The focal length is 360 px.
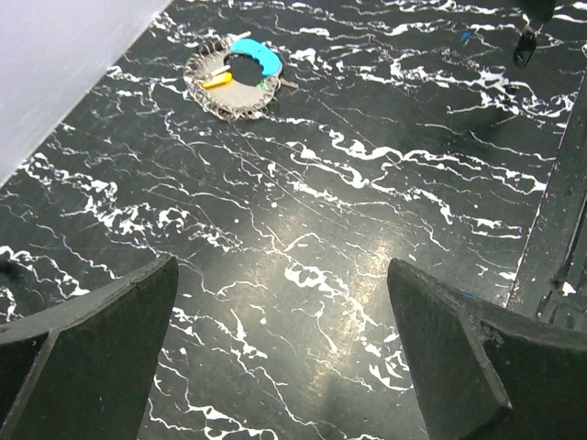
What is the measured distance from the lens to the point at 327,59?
1.718 ft

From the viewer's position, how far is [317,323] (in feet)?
1.161

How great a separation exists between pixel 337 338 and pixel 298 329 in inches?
1.53

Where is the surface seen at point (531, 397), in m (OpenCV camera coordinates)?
(0.044, 0.031, 0.064)

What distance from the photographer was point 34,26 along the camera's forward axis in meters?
0.543

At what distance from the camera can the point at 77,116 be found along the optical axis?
1.991ft

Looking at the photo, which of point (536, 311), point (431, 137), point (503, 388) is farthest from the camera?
point (431, 137)

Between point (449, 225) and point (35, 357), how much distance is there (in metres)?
0.370

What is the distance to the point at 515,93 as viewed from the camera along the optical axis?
421 mm

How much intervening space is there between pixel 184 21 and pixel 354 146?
45.1 centimetres

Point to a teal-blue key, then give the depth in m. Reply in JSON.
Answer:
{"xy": [257, 57], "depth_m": 0.556}

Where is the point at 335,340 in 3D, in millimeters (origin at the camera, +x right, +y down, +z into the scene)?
(46, 112, 343)

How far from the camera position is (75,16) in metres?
0.584

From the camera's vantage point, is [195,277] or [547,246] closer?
[547,246]

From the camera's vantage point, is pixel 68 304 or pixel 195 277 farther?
pixel 195 277

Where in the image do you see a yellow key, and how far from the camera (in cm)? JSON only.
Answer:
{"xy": [217, 81], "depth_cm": 54.8}

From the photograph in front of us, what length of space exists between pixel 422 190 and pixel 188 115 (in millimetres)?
353

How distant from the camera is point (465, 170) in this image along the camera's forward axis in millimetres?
391

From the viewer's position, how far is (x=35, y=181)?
55.7 centimetres
